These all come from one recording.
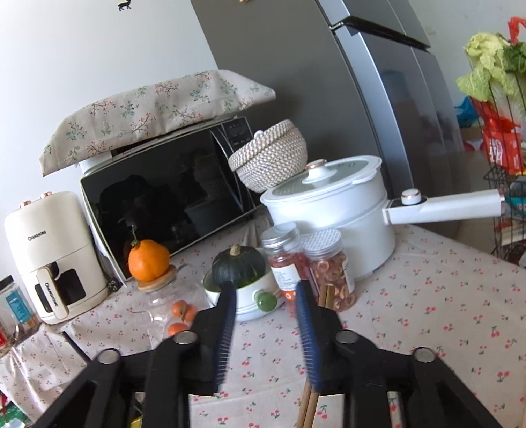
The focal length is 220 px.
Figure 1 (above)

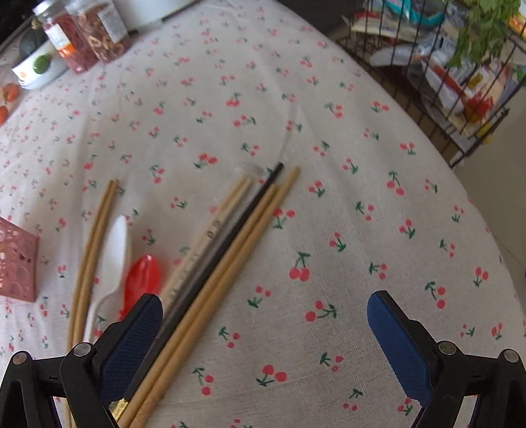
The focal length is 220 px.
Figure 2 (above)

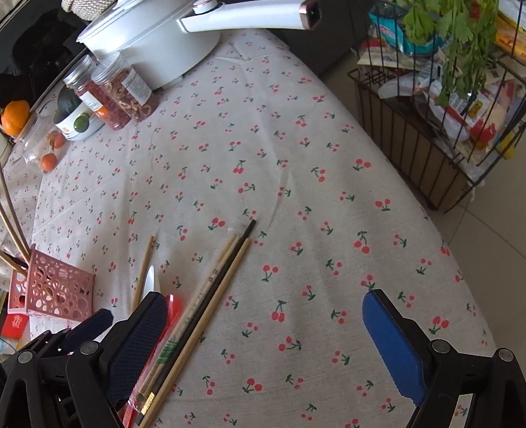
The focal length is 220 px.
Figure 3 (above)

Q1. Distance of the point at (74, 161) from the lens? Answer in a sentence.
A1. Along the camera's viewing axis, the point at (74, 161) is 41.3 cm out.

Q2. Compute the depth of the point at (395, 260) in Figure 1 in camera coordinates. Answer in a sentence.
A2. The camera's distance to the point at (395, 260) in Figure 1 comes out to 42.5 cm.

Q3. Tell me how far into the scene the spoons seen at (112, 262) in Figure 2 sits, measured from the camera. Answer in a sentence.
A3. Relative to the camera, the spoons seen at (112, 262) in Figure 2 sits at a depth of 15.9 cm.

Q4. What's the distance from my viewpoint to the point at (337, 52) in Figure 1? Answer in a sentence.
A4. The distance from the camera to the point at (337, 52) in Figure 1 is 55.4 cm.

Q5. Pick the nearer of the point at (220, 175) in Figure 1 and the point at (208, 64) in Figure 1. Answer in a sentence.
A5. Between the point at (220, 175) in Figure 1 and the point at (208, 64) in Figure 1, the one closer to the camera is the point at (220, 175) in Figure 1.

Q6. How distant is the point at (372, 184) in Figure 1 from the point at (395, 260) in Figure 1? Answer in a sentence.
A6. The vector from the point at (395, 260) in Figure 1 to the point at (372, 184) in Figure 1 has a length of 15.7 cm.

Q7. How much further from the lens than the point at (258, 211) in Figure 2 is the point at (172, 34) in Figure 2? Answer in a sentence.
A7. From the camera, the point at (172, 34) in Figure 2 is more distant than the point at (258, 211) in Figure 2 by 11.1 cm.

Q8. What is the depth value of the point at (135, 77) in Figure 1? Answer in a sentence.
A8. The distance from the camera to the point at (135, 77) in Figure 1 is 78.9 cm.

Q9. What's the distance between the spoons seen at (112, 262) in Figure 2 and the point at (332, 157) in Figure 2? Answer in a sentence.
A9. The 3D distance between the spoons seen at (112, 262) in Figure 2 and the point at (332, 157) in Figure 2 comes to 17.5 cm.

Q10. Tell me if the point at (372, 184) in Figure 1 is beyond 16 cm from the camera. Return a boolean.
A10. True

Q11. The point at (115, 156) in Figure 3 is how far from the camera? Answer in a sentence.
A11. From where the picture was taken, the point at (115, 156) in Figure 3 is about 36.3 cm away.

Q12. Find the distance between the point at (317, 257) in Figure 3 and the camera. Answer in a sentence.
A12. From where the picture was taken, the point at (317, 257) in Figure 3 is about 20.6 cm away.

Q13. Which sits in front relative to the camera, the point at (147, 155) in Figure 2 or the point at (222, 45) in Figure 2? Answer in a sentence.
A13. The nearer to the camera, of the point at (147, 155) in Figure 2 and the point at (222, 45) in Figure 2, is the point at (147, 155) in Figure 2.

